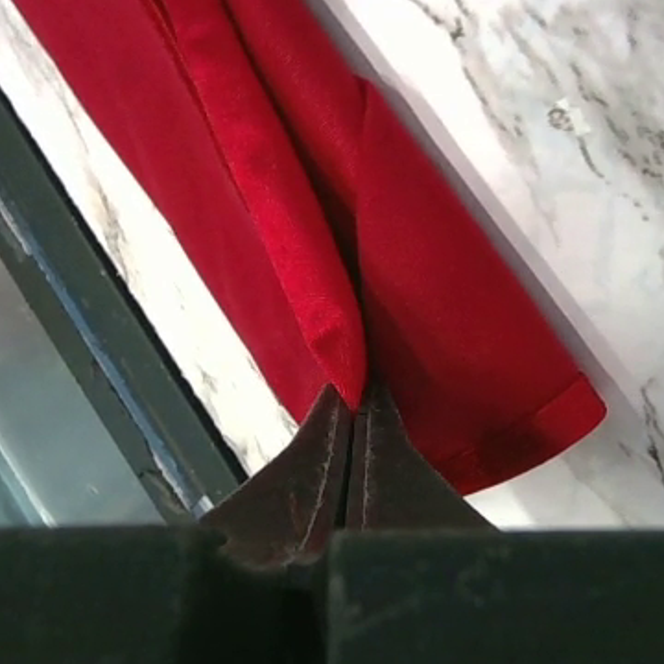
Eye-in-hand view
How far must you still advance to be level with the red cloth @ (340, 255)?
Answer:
roughly 0.024 m
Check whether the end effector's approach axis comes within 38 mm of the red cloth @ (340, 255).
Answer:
yep
